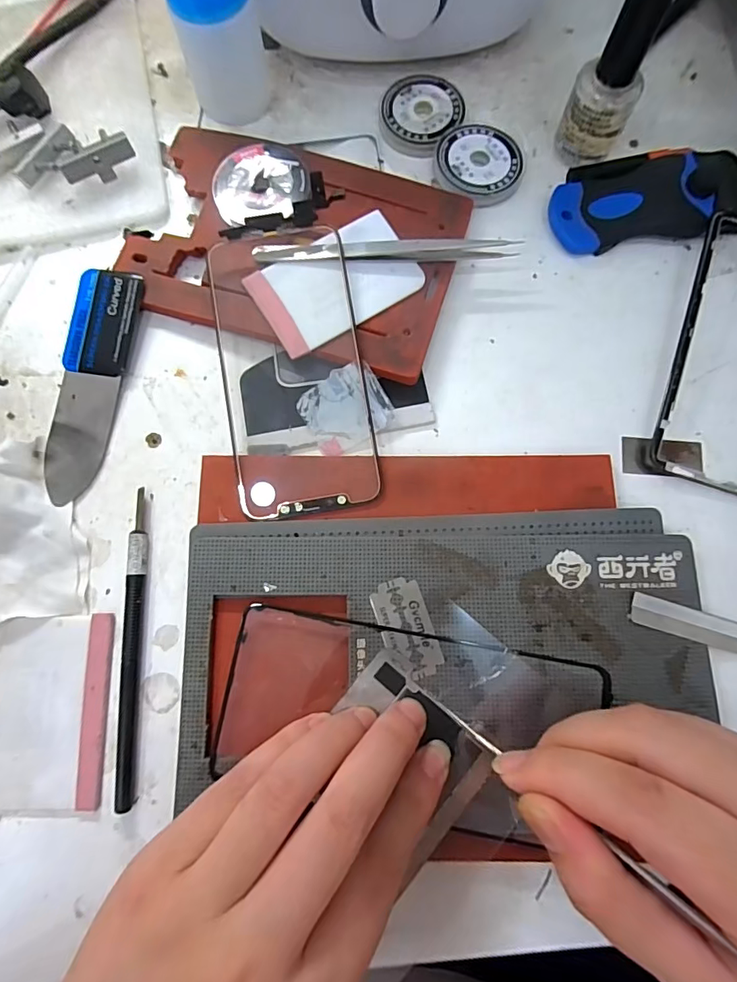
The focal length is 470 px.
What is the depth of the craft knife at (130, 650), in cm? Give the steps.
Edges: (142, 487), (124, 814)
Real span across the line of sight ≈ 14.7 cm
Span in the image = √((142 − 124)² + (814 − 487)²) = 327 px
Depth = focal length × real span ÷ span in the image = 470 × 14.7 ÷ 327 = 21.1 cm
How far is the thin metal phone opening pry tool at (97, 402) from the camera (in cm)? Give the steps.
Edges: (114, 270), (60, 507)
Real span across the line of sight ≈ 12.2 cm
Span in the image = √((114 − 60)² + (507 − 270)²) = 243 px
Depth = focal length × real span ÷ span in the image = 470 × 12.2 ÷ 243 = 23.6 cm
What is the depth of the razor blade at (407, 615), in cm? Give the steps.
Edges: (389, 580), (423, 678)
Real span across the line of sight ≈ 4.5 cm
Span in the image = √((423 − 389)² + (678 − 580)²) = 104 px
Depth = focal length × real span ÷ span in the image = 470 × 4.5 ÷ 104 = 20.3 cm
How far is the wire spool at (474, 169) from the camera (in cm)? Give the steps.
Edges: (435, 164), (524, 164)
Real span across the line of sight ≈ 4.8 cm
Span in the image = 524 − 435 = 89 px
Depth = focal length × real span ÷ span in the image = 470 × 4.8 ÷ 89 = 25.3 cm
